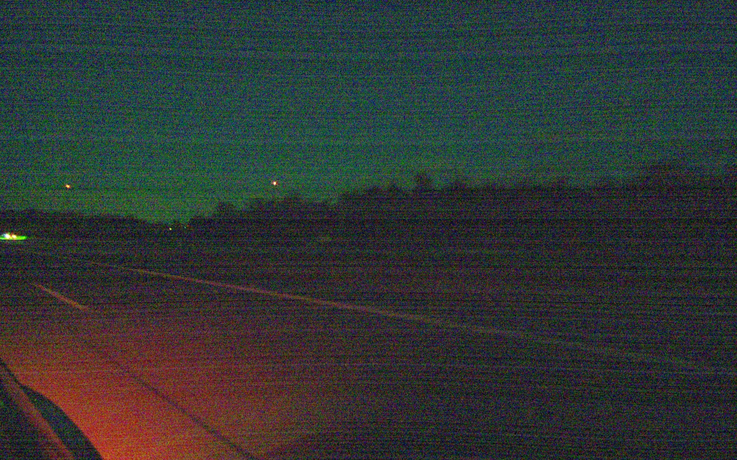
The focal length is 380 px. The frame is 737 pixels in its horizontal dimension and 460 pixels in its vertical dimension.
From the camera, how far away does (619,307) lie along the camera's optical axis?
650 cm

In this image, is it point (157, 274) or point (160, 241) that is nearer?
point (157, 274)

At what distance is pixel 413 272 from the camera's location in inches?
371

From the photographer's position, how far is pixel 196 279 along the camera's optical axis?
43.2 feet

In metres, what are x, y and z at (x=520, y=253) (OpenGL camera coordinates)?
(11.48, -1.78, -27.91)

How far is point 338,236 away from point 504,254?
2086 centimetres

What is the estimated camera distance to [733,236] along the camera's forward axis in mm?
20923

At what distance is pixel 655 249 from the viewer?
22.8m

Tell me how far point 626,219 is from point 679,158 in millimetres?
4531

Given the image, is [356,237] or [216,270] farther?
[356,237]

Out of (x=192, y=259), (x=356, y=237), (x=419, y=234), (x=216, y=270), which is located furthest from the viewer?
(x=356, y=237)

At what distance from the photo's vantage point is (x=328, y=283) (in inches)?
441

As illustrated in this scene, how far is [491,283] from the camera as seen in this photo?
26.4 feet

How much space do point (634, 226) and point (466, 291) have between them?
21507 millimetres

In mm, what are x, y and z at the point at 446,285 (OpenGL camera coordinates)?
(1906, -1266, -8748)

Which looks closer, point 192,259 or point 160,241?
point 192,259

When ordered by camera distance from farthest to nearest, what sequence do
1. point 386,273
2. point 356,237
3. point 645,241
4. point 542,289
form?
point 356,237 → point 645,241 → point 386,273 → point 542,289

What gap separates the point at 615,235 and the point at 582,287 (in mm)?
22398

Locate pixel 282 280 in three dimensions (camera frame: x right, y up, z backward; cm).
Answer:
(-263, -167, -1255)

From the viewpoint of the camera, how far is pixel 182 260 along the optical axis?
1849cm

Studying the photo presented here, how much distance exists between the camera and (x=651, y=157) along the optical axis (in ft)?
79.9

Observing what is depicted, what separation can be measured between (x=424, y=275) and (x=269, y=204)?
43.7 meters

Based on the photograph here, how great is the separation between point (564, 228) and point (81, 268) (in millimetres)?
29160
